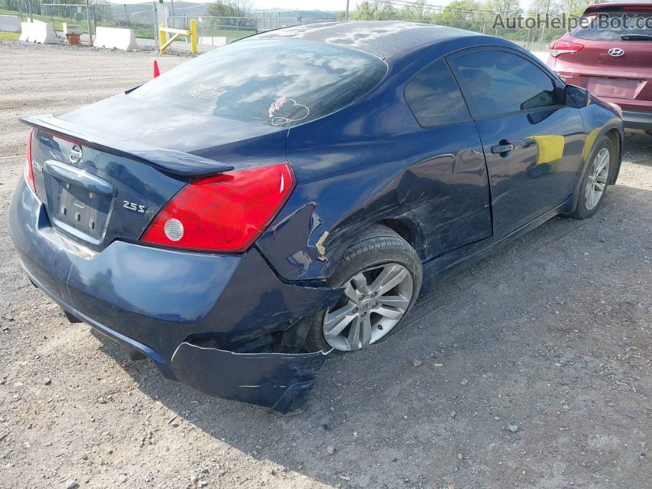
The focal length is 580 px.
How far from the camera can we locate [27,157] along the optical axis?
2.95 metres

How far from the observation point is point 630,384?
9.79ft

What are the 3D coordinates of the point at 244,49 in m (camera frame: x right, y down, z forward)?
(-0.49, -1.18, 3.59)

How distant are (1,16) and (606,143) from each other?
3166 cm

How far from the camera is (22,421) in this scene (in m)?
2.64

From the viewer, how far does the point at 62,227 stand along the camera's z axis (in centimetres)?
264

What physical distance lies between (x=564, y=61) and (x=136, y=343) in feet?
21.9

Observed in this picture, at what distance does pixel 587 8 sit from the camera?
7.15m

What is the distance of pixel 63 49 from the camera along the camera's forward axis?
23435 mm

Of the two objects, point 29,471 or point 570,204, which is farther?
point 570,204

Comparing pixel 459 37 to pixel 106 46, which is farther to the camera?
pixel 106 46

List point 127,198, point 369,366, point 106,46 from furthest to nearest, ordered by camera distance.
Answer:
point 106,46
point 369,366
point 127,198

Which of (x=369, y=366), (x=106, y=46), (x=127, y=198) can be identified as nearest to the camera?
(x=127, y=198)

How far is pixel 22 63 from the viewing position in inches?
666

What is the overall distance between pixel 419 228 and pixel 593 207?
2.75 m

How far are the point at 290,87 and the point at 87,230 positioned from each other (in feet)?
3.95

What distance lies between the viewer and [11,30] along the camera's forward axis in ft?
95.7

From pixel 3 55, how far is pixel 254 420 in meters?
20.2

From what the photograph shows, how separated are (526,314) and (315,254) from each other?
5.87 feet

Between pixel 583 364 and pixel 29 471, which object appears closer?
pixel 29 471

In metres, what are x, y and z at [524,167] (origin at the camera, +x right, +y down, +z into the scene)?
(1.29, -0.50, 3.77)

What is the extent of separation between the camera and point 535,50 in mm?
26010

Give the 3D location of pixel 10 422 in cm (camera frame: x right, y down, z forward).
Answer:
(-141, 79, 263)
